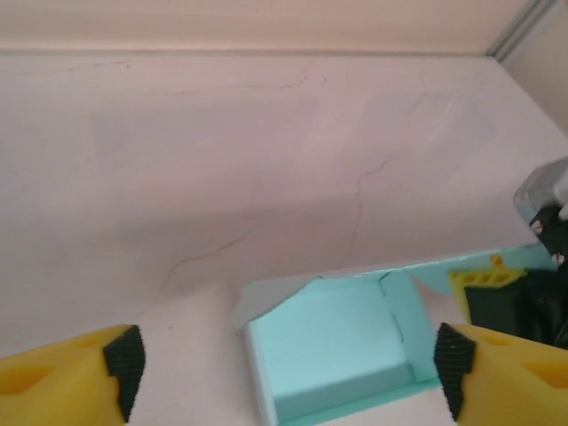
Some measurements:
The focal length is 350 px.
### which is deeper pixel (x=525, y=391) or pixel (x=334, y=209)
Pixel (x=334, y=209).

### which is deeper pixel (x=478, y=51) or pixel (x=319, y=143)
Pixel (x=478, y=51).

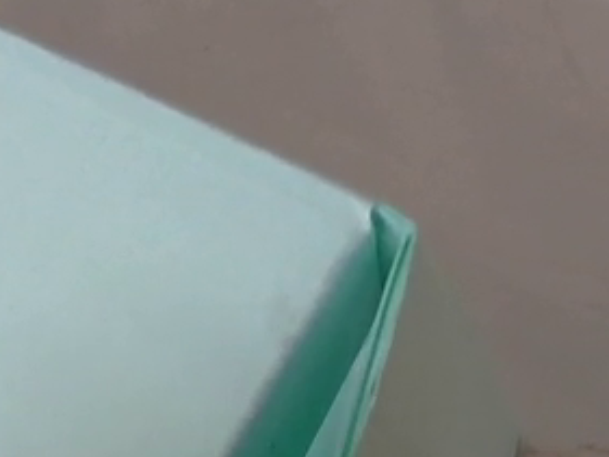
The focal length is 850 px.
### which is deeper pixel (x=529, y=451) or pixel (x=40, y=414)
Pixel (x=529, y=451).

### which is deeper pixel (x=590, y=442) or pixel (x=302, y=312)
Pixel (x=590, y=442).

